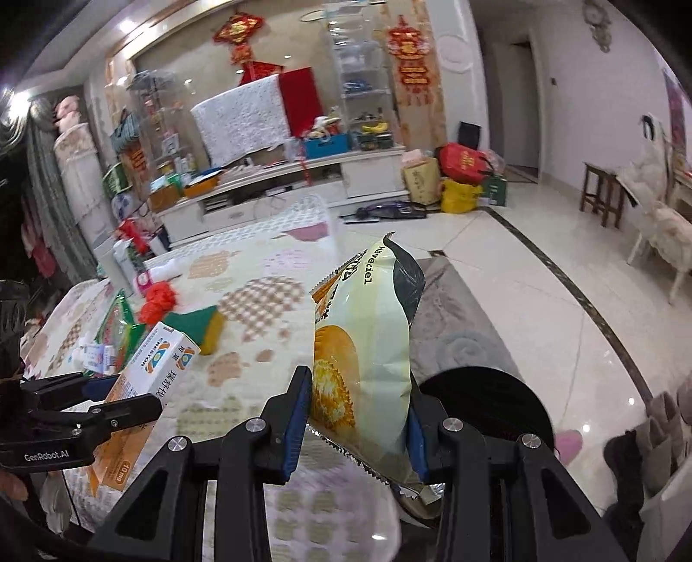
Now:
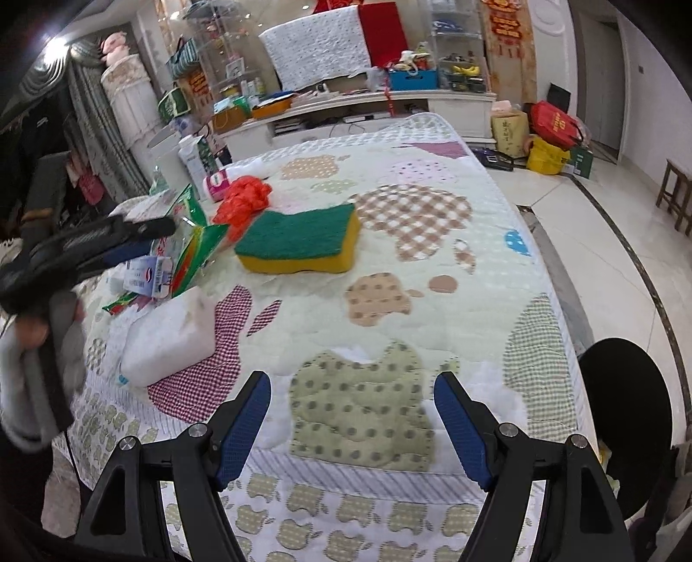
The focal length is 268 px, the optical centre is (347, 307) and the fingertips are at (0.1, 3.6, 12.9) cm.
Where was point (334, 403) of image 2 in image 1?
[196, 431]
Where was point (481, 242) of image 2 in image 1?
[301, 319]
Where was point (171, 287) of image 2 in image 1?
[116, 367]
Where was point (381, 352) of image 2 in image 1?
[221, 402]
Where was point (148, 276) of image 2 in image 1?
[100, 359]
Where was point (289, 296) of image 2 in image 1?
[180, 371]
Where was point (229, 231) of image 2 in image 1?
[147, 327]
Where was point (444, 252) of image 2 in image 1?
[272, 332]
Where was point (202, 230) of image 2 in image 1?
[130, 328]
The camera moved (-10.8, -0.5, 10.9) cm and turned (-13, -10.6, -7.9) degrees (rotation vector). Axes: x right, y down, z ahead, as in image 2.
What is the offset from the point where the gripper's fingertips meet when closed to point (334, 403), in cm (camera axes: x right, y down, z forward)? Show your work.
Match in image 1: (196, 431)
Lens distortion: too large to triangulate
Estimated depth ≈ 14.4 cm
Right of the camera ≈ -0.8 cm
Down from the camera ≈ 5.4 cm
From the fingertips = (right, down, depth) - fingertips = (-0.8, 5.4, 14.4) - (0.1, 3.6, 12.9) = (-0.9, 1.8, 1.5) cm
Between the fingers? no
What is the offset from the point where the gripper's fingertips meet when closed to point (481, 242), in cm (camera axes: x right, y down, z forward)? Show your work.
Match in image 1: (301, 319)
Lens distortion: too large to triangulate
Estimated depth ≈ 20.4 cm
Right of the camera ≈ 11.4 cm
Down from the camera ≈ -5.6 cm
From the fingertips = (right, down, depth) - fingertips = (11.4, -5.6, 20.4) - (0.1, 3.6, 12.9) = (11.3, -9.2, 7.5) cm
Between the fingers? no
